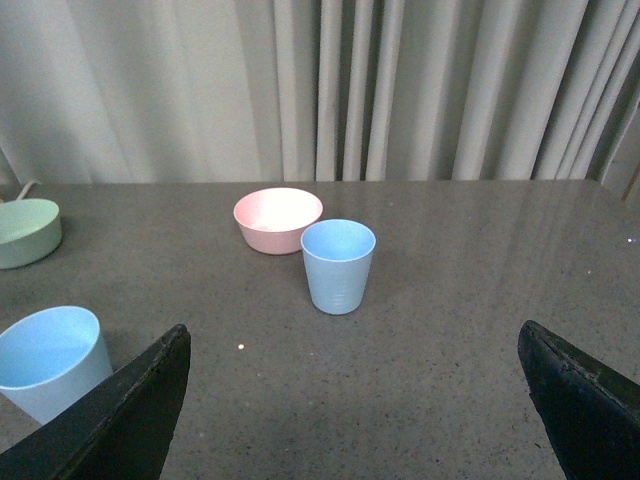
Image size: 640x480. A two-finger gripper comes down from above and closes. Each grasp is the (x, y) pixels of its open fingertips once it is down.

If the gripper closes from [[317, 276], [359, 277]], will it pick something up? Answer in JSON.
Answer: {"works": false, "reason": "too_narrow"}

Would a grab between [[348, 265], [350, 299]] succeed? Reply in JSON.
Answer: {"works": true}

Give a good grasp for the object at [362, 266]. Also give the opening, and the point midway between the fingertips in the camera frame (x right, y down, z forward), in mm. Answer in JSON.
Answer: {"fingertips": [[294, 275], [379, 281]], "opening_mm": 86, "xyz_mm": [16, 34, 403]}

